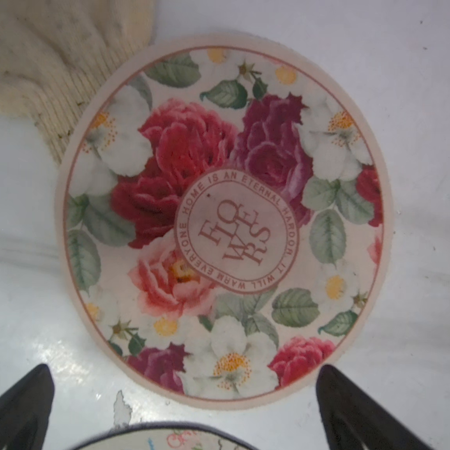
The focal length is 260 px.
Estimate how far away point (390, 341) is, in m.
0.153
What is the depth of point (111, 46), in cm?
11.8
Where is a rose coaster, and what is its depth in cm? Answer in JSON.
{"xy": [223, 200], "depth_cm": 13.0}
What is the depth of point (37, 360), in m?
0.127
